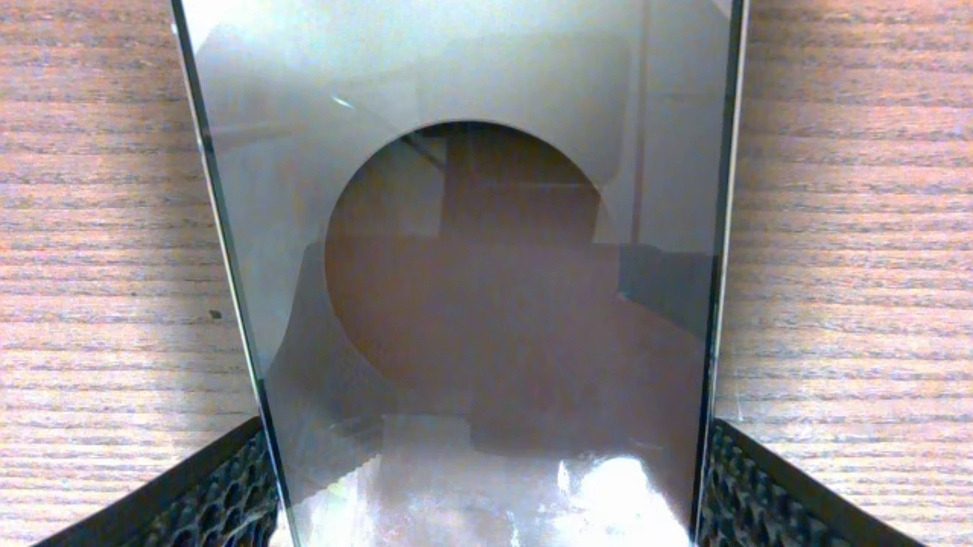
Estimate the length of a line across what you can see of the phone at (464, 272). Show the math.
Real size: about 8.5 cm
Endpoints: (228, 272), (721, 272)
Size in pixels = 721 - 228 = 493 px
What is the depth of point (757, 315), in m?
0.088
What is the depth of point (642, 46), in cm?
7.3
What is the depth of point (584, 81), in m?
0.074
